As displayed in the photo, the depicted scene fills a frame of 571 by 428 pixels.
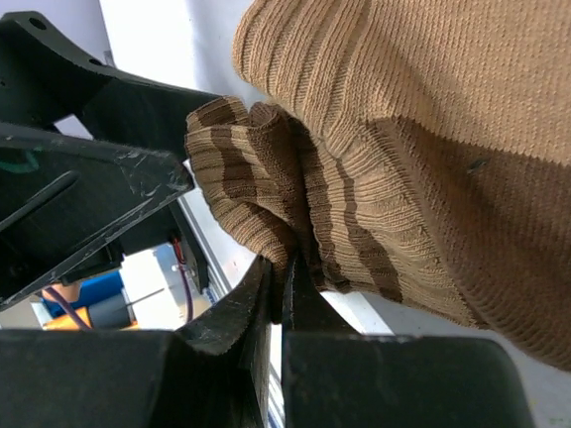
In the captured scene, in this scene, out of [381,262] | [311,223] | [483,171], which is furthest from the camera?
[311,223]

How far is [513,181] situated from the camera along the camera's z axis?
7.0cm

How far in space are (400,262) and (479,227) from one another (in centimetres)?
2.8

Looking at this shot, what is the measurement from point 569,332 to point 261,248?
3.45 inches

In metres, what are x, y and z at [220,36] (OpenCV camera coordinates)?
(-0.029, -0.079, 0.173)

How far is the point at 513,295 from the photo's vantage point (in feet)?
0.228

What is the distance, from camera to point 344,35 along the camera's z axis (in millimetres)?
83

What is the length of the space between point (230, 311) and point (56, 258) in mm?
89

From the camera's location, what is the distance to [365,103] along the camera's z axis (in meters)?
0.082

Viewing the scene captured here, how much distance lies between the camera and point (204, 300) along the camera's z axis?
17.23 inches

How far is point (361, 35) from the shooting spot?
82 millimetres

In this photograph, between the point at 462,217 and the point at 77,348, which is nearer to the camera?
the point at 77,348

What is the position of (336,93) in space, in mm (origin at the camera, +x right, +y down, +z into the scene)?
(11, -26, 85)

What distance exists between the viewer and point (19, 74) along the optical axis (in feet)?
0.621

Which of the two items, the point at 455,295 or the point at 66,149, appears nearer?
the point at 455,295

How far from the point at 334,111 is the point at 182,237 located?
1.150 ft

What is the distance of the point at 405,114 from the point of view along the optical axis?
7.8cm

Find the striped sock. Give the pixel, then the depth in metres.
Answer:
(388,164), 0.084 metres
